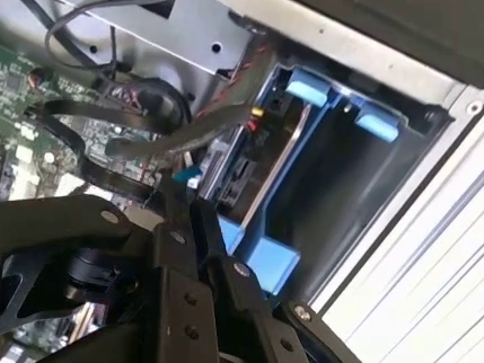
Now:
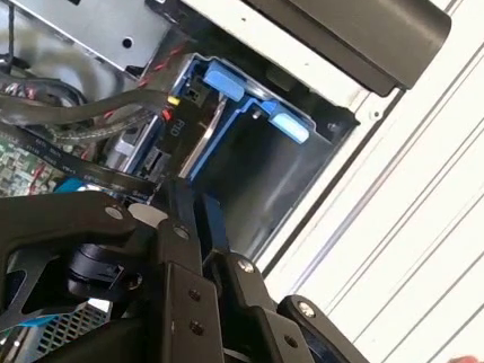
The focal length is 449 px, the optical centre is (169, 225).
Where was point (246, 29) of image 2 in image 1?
[324, 41]
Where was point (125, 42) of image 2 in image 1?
[214, 47]
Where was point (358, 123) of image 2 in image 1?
[453, 119]
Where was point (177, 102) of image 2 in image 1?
[261, 113]
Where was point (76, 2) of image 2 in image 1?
[166, 17]
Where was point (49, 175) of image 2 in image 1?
[156, 167]
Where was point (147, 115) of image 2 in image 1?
[234, 126]
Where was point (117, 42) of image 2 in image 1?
[207, 47]
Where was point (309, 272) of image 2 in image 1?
[426, 248]
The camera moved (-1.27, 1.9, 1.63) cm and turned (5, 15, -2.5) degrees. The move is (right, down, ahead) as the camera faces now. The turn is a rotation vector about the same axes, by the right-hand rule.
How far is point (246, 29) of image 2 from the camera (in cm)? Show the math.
Match in image 1: (324, 41)
Lens distortion: small
Corrected for the turn = (324, 41) rotated by (-5, -15, 2.5) degrees = (204, 98)
Parallax in y = 98 - 29 = 69 px
Pixels from centre = 98 - 225 = -127 px
Depth = (focal length · move down - pixels from centre · move ahead) / parallax = (449 · 1.9 - (-127) · 1.63) / 69 = (853.1 - (-207.01)) / 69 = 1060.11 / 69 = 15.4 cm
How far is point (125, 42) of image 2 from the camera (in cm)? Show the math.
Match in image 1: (214, 47)
Lens distortion: small
Corrected for the turn = (214, 47) rotated by (-5, -15, 2.5) degrees = (103, 90)
Parallax in y = 90 - 42 = 48 px
Pixels from centre = 90 - 225 = -135 px
Depth = (focal length · move down - pixels from centre · move ahead) / parallax = (449 · 1.9 - (-135) · 1.63) / 48 = (853.1 - (-220.05)) / 48 = 1073.15 / 48 = 22.4 cm
